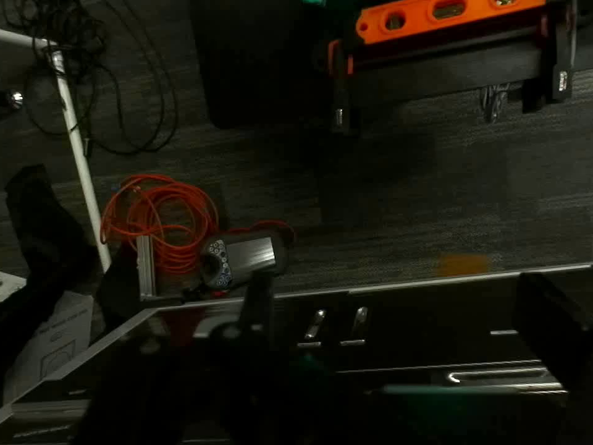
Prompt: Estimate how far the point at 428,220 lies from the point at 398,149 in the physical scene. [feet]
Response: ~0.7 feet

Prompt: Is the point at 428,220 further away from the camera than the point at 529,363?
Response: yes

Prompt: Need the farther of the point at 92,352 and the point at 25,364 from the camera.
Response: the point at 25,364

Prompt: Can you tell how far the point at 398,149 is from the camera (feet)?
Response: ~4.3 feet

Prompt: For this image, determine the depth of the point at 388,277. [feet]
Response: ~4.6 feet

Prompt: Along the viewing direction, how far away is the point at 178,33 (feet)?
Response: ~4.6 feet

